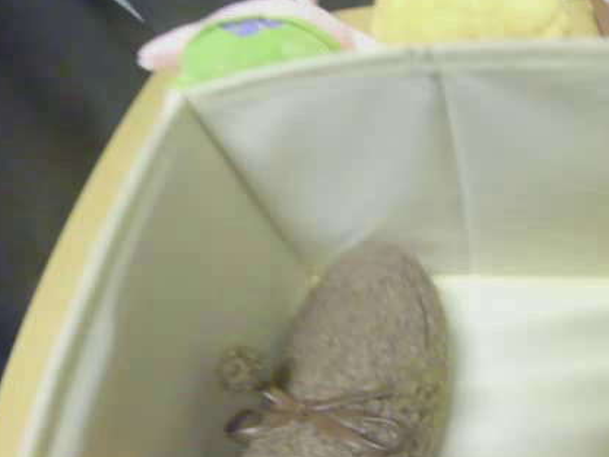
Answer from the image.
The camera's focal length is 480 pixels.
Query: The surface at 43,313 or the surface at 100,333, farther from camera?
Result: the surface at 43,313
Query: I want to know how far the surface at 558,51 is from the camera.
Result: 12.6 cm
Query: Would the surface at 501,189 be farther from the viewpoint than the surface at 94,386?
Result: yep
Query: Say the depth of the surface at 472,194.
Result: 19.3 cm
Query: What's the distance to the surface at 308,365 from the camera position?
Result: 18.8 cm
